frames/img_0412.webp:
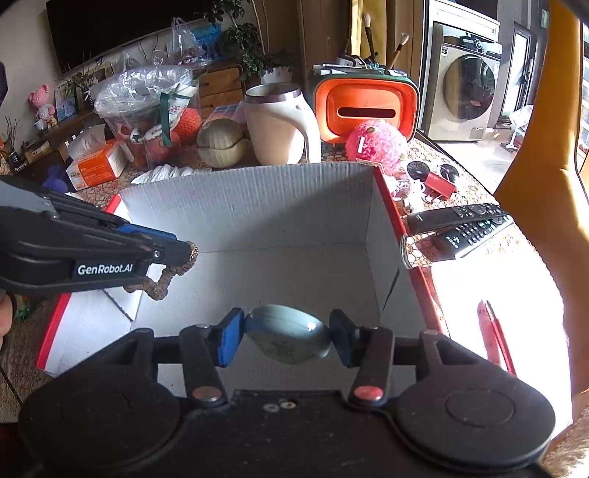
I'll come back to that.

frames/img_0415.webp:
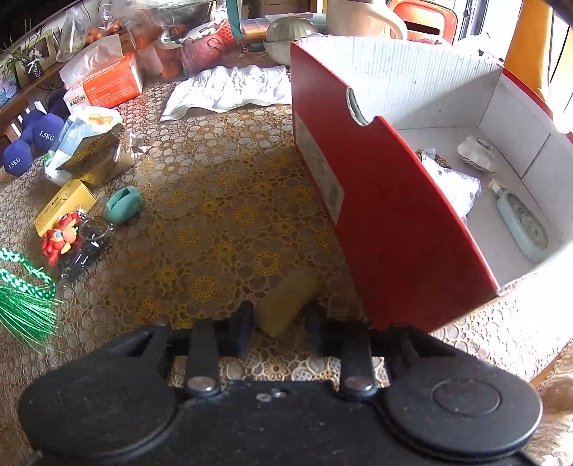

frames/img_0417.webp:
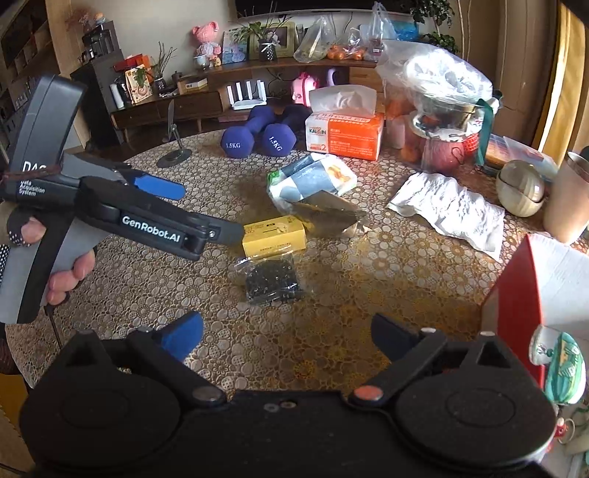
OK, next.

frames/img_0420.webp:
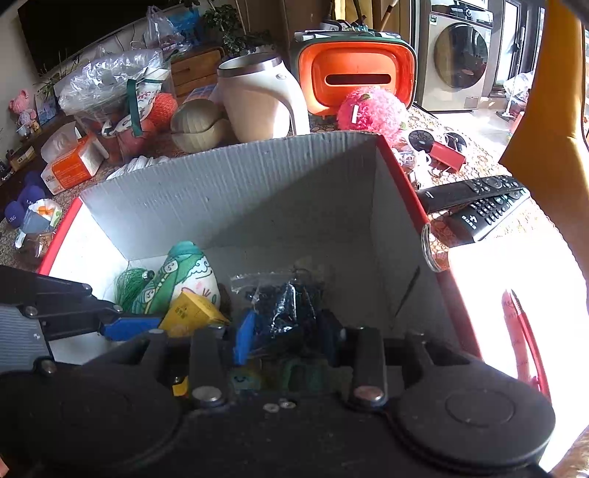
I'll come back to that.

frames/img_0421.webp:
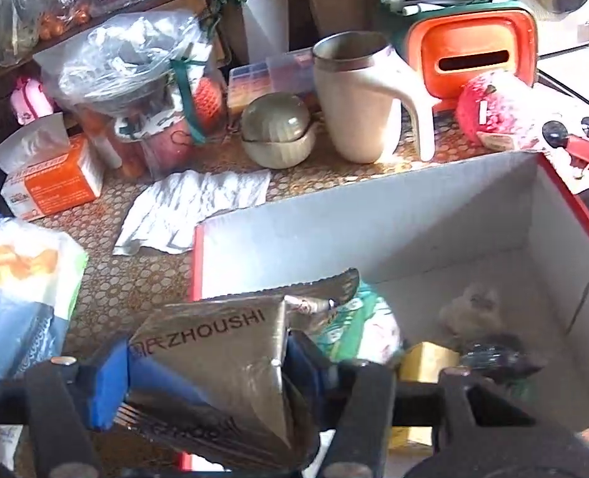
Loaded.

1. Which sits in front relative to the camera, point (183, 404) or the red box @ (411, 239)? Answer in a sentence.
Looking at point (183, 404) and the red box @ (411, 239), the camera sits closer to point (183, 404).
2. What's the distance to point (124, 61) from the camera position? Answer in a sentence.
The estimated depth of point (124, 61) from the camera is 19.4 inches.
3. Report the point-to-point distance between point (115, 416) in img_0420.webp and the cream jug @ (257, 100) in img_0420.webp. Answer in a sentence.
The cream jug @ (257, 100) in img_0420.webp lies at a distance from point (115, 416) in img_0420.webp of about 13.9 inches.
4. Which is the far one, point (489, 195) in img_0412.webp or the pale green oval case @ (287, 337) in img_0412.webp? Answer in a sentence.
Of point (489, 195) in img_0412.webp and the pale green oval case @ (287, 337) in img_0412.webp, the camera is farther from point (489, 195) in img_0412.webp.
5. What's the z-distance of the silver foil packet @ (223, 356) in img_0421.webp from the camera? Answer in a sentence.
The silver foil packet @ (223, 356) in img_0421.webp has a depth from the camera of 4.7 inches.
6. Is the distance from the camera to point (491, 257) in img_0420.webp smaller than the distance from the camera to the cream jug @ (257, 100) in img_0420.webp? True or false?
True.
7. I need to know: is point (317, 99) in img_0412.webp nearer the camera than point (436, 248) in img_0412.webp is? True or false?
False.
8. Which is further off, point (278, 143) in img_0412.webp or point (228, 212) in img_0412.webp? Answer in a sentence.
Depth comparison of point (278, 143) in img_0412.webp and point (228, 212) in img_0412.webp: the farther is point (278, 143) in img_0412.webp.
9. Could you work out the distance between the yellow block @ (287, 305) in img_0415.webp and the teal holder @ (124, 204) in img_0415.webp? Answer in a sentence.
From the yellow block @ (287, 305) in img_0415.webp to the teal holder @ (124, 204) in img_0415.webp it is 6.4 inches.
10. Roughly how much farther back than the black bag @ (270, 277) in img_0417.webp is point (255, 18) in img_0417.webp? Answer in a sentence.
The extra depth of point (255, 18) in img_0417.webp over the black bag @ (270, 277) in img_0417.webp is 42.0 inches.
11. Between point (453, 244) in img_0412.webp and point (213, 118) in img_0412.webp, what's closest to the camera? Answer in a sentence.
In the comparison between point (453, 244) in img_0412.webp and point (213, 118) in img_0412.webp, the closer to the camera is point (453, 244) in img_0412.webp.
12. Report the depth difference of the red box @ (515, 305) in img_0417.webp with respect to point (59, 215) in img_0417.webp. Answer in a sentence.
The distance from the camera to the red box @ (515, 305) in img_0417.webp exceeds that to point (59, 215) in img_0417.webp by 1.4 inches.
